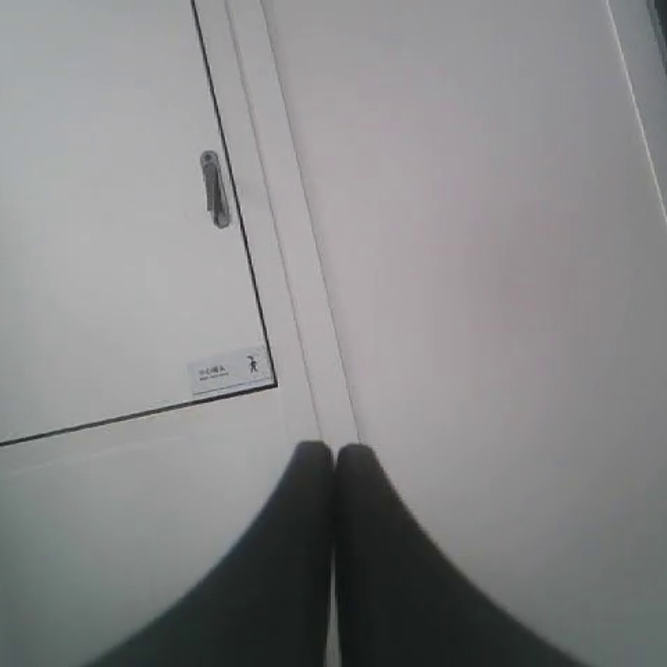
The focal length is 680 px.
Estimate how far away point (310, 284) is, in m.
1.186
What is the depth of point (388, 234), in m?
1.173
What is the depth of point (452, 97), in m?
1.160
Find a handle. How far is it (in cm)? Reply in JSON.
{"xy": [214, 189], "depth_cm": 117.8}
